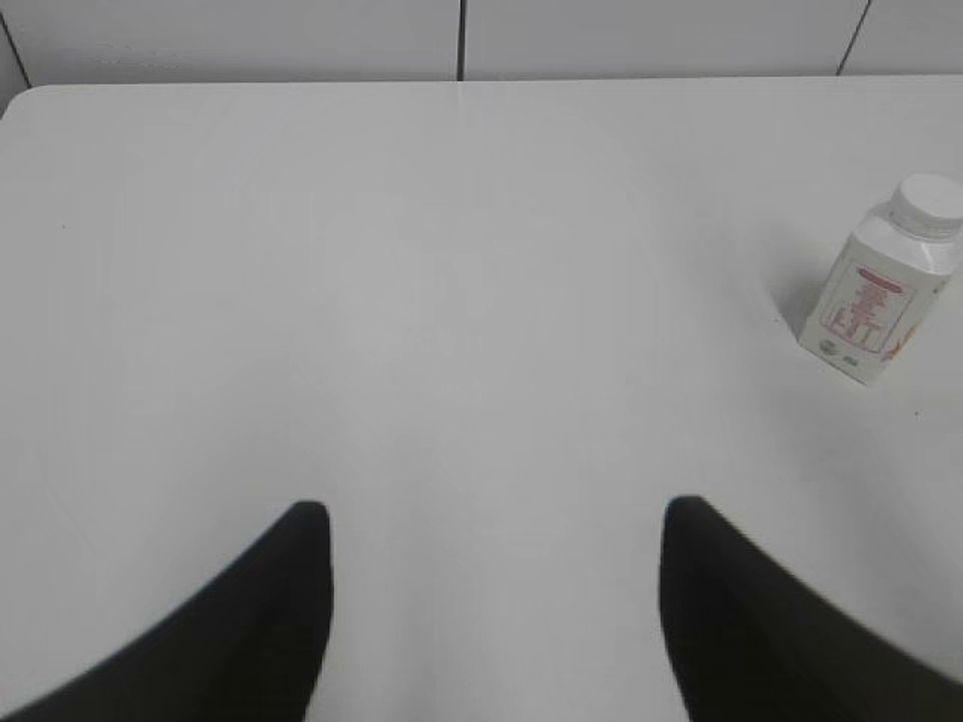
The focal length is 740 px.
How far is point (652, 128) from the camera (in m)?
0.645
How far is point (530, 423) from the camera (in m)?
0.423
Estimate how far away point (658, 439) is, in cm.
41.8
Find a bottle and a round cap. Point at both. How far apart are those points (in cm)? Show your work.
Bottle: at (900, 254), depth ≈ 38.6 cm
Round cap: at (927, 202), depth ≈ 37.8 cm
Gap across the image ≈ 2.7 cm
Depth gap = 38.6 − 37.8 = 0.8 cm
Straight-line distance = √(gap across the image² + depth gap²) = √(2.7² + 0.8²) = 2.8 cm
